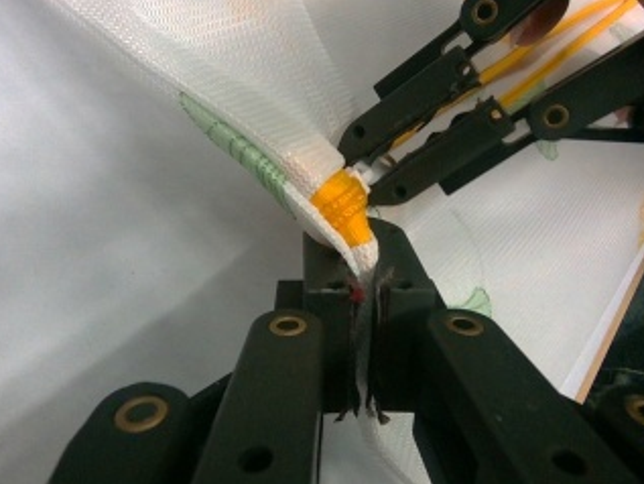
### Is the spot at pixel (122, 291) more remote from the camera than the spot at pixel (567, 204)? (yes/no)
no

### Quick one: the spot at pixel (25, 336) or the spot at pixel (228, 210), which is farther out from the camera?
the spot at pixel (228, 210)

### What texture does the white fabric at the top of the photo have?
Fine mesh

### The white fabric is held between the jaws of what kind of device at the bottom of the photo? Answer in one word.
Gripper

### What's the camera's distance to the white sheet @ (31, 253)?
11.1 cm

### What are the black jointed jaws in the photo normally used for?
Gripping and holding things

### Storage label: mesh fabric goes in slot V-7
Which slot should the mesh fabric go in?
V-7

